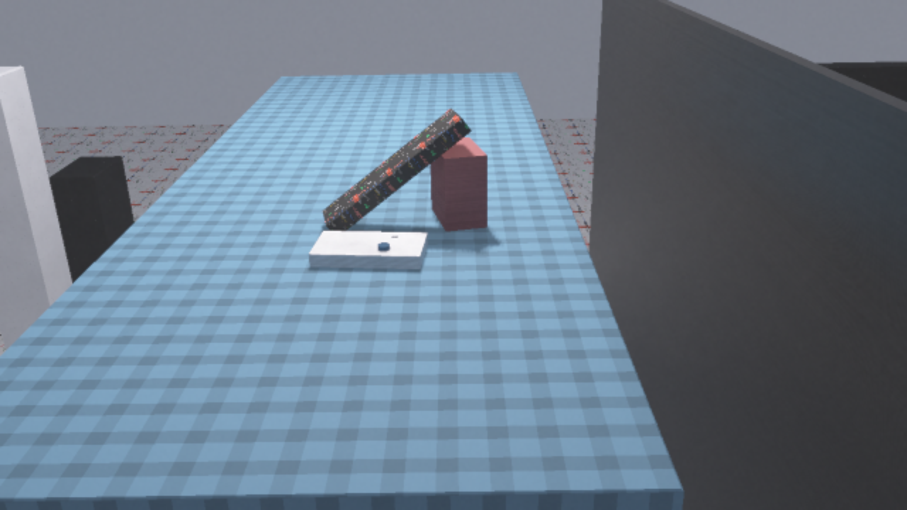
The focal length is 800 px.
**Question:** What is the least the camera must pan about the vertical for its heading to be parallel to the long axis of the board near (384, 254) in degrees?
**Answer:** ~85 degrees

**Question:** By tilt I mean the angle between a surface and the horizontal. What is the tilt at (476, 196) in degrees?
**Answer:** ~90 degrees

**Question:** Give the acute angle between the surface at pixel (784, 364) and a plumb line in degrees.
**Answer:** ~0 degrees

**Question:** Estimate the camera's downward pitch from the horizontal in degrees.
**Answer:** ~23 degrees

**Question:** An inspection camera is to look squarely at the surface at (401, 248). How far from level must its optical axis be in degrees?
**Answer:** ~89 degrees

